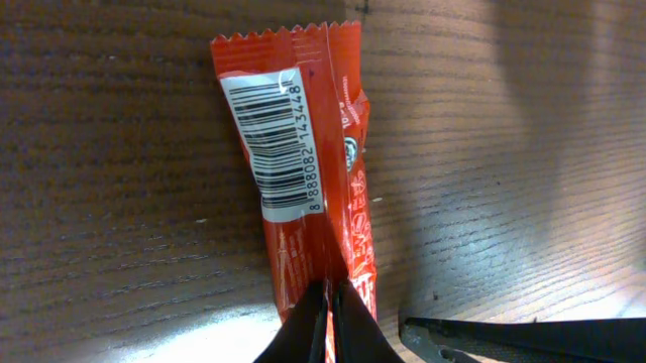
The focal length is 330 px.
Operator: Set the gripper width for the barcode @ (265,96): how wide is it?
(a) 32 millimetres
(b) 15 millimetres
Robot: (b)
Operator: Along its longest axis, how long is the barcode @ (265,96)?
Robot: 34 millimetres
